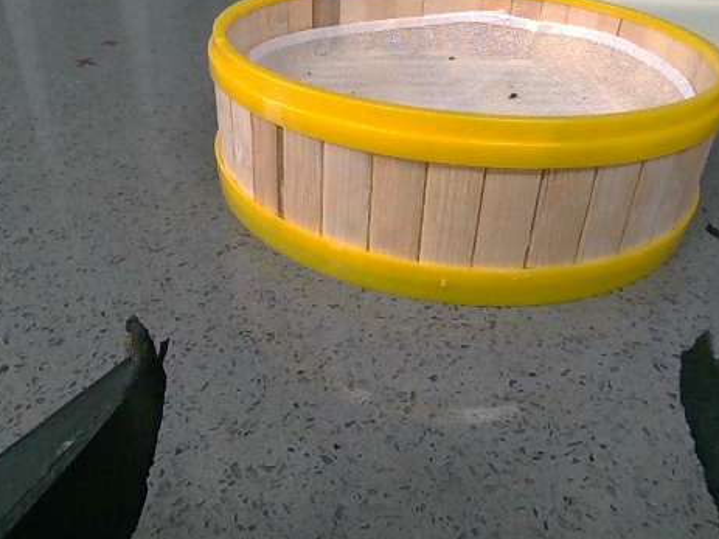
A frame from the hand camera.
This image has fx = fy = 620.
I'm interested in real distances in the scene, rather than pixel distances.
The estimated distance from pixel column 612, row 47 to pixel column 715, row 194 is 9.5 cm.
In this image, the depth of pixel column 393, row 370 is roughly 18.7 cm.
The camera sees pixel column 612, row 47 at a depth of 32.2 cm.
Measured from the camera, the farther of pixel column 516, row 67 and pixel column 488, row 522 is pixel column 516, row 67.
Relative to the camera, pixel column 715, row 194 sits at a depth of 28.9 cm.
